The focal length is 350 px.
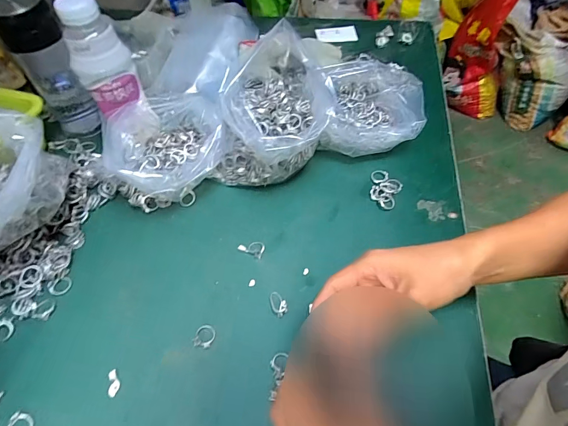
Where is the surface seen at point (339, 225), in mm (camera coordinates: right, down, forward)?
(66, 15, 416)

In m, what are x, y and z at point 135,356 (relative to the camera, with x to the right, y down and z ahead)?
(-0.143, 0.138, 0.336)

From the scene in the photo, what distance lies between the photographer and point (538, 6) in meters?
1.585

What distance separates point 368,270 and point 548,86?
5.605ft

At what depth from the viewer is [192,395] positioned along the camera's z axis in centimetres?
31.6

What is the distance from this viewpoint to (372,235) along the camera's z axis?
410 mm

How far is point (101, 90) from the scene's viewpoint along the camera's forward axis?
1.352 ft

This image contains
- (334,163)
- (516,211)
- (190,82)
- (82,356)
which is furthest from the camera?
(516,211)

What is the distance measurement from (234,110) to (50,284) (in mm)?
277

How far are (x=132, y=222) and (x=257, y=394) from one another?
247mm

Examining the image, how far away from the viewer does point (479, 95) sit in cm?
159.1

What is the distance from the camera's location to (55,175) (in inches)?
15.34

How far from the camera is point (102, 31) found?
0.382 meters

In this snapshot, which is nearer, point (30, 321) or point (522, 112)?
point (30, 321)

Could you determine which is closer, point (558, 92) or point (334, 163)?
point (334, 163)

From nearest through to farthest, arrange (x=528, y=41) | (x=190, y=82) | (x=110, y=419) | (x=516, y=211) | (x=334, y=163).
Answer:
(x=110, y=419), (x=334, y=163), (x=190, y=82), (x=516, y=211), (x=528, y=41)

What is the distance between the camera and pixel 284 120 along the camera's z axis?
1.339 feet

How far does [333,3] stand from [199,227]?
143.9 centimetres

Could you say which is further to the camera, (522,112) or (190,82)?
(522,112)

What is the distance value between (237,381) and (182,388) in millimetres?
50

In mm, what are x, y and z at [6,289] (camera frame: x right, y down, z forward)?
(-297, 82, 372)

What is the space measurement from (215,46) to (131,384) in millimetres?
510

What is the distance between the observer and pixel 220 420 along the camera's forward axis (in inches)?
11.93
